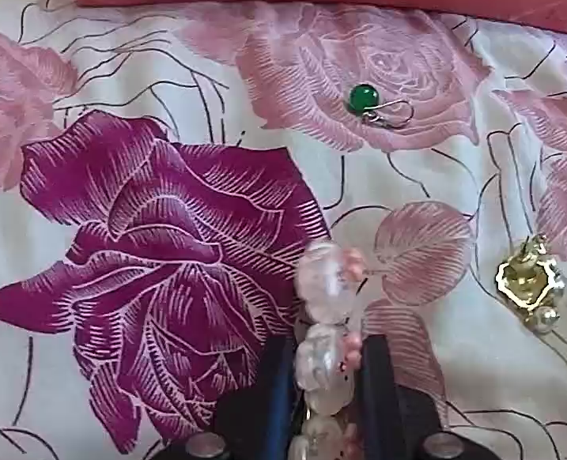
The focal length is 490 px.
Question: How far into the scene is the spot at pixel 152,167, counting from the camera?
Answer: 0.124 metres.

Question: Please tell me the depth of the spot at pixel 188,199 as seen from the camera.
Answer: 0.123 metres.

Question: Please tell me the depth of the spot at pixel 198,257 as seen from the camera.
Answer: 0.116 metres.

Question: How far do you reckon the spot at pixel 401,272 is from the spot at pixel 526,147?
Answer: 0.079 metres.

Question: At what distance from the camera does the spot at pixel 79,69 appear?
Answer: 0.137 metres.

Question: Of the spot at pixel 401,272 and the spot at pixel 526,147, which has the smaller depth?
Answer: The spot at pixel 401,272.

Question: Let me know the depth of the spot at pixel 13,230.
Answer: 0.105 metres.

